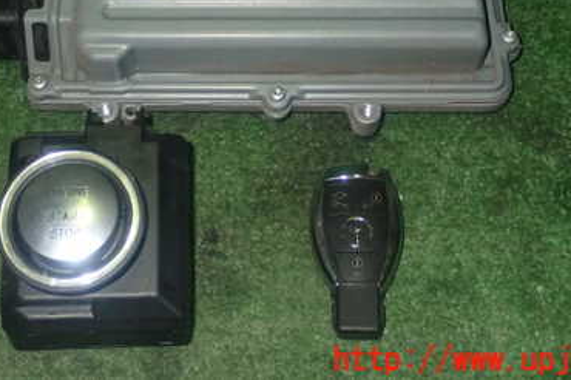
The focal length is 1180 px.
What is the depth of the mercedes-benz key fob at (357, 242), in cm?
53.3
